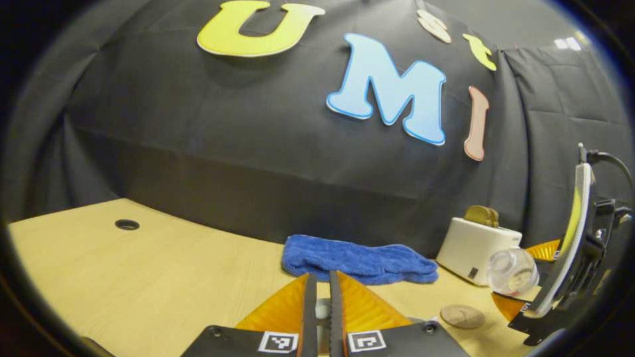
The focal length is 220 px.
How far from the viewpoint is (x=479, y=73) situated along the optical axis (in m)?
0.608

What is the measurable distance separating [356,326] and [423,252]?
2.044 feet

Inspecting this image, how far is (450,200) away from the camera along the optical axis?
581 mm

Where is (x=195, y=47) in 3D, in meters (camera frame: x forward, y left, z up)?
(0.410, 0.338, 0.413)

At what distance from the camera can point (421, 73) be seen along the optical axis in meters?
0.552

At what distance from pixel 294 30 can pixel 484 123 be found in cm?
75.9

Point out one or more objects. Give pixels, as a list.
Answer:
- teapot lid (324, 312)

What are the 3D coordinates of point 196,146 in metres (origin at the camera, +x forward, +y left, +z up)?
(0.449, 0.290, 0.089)

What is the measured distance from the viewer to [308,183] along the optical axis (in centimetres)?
50.4

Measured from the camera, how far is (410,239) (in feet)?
1.844

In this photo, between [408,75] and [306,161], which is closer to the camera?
[306,161]

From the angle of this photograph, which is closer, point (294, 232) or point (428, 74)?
point (294, 232)

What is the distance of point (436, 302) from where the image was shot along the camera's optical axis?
290 mm

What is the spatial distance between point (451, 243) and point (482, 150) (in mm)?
409

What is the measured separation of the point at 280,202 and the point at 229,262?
20.7cm

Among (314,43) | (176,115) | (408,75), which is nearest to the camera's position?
(176,115)

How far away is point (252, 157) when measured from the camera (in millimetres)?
477

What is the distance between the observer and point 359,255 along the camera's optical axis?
1.444 ft
